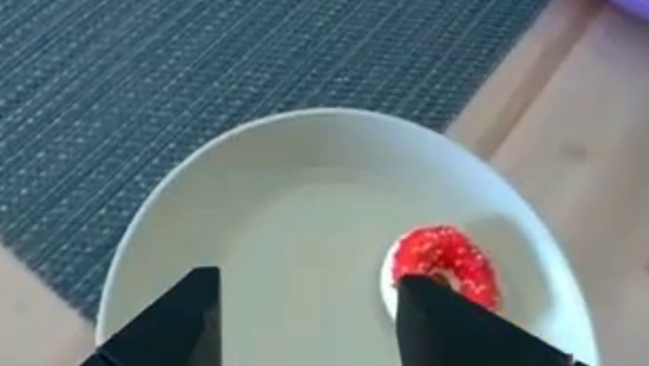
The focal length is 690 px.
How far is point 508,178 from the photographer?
34.2cm

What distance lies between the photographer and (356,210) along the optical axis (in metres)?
0.31

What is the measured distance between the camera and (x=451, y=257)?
29.4 centimetres

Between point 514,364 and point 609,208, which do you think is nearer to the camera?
point 514,364

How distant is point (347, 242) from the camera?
301 mm

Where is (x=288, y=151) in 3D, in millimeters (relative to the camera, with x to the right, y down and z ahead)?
(-16, -14, 296)

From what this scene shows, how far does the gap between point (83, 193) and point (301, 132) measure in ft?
0.31

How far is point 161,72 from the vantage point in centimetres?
31.0

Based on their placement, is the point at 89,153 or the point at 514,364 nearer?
the point at 514,364

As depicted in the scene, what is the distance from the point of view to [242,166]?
28.5cm

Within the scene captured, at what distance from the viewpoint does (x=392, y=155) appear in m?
0.31

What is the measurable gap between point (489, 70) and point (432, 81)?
1.35 inches

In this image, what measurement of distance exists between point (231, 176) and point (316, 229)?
0.04 m

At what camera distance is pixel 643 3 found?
0.38 m

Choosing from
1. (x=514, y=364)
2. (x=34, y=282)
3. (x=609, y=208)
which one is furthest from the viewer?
(x=609, y=208)

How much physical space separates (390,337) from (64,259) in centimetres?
13.8

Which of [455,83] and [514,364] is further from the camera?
[455,83]

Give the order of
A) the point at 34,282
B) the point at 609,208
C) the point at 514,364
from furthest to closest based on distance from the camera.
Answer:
1. the point at 609,208
2. the point at 34,282
3. the point at 514,364

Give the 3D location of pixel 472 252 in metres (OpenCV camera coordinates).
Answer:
(0.062, 0.030, 0.297)

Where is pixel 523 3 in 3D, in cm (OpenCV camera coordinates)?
(10.8, -9.9, 39.0)

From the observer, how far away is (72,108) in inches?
11.44

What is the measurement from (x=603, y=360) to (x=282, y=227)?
0.517 ft

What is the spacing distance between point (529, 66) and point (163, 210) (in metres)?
0.22
